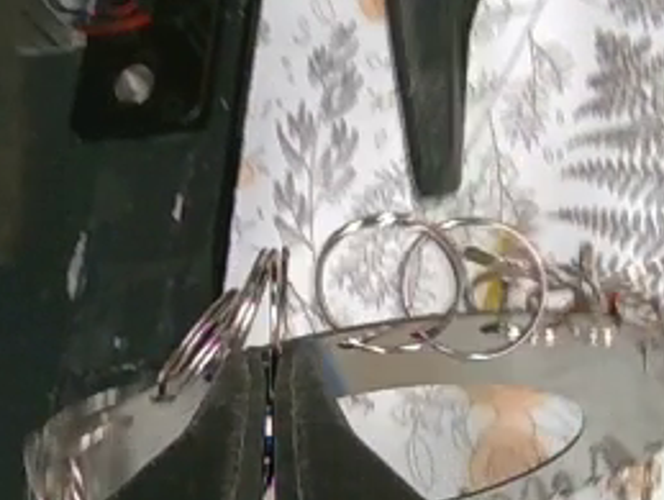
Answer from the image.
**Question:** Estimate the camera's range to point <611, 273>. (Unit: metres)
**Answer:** Looks like 0.363 metres.

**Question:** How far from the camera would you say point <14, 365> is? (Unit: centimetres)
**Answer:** The depth is 42.6 centimetres.

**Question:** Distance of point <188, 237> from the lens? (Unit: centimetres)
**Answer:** The depth is 42.7 centimetres.

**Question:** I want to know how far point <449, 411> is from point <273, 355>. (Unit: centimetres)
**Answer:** Roughly 22.9 centimetres in a straight line.

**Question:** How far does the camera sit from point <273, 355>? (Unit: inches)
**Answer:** It's 5.5 inches away.

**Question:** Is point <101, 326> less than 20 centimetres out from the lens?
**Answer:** no

